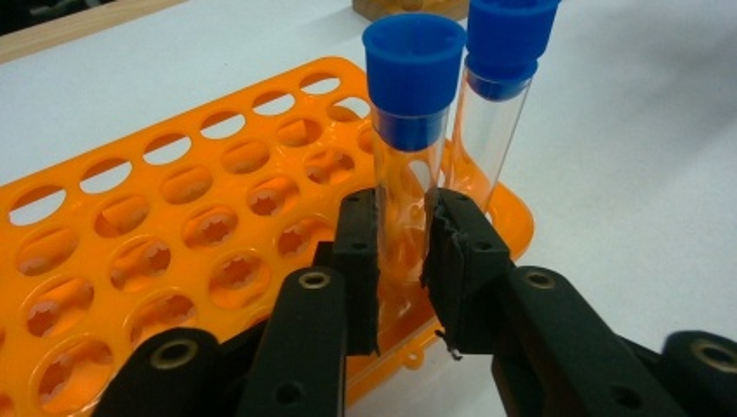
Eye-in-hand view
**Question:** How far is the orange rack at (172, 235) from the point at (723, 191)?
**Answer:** Roughly 24.6 centimeters in a straight line.

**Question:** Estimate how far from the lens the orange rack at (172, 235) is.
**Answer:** 11.9 centimeters, roughly.

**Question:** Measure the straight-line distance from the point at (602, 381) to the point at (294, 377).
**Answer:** It comes to 4.0 centimeters.

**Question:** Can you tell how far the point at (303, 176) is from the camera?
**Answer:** Approximately 13.2 centimeters.

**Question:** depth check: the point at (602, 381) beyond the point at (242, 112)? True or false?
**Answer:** False

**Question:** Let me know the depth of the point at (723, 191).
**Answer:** Roughly 18.4 centimeters from the viewpoint.

